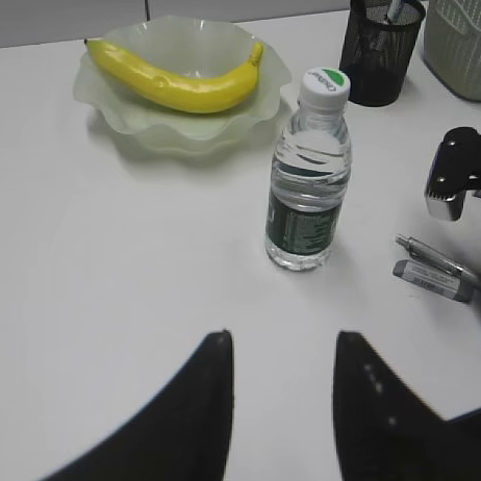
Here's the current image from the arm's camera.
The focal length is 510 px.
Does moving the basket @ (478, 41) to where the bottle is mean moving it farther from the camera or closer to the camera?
closer
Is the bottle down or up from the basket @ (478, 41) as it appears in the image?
down
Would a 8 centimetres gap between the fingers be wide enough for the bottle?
yes
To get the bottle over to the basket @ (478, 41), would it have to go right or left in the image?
right
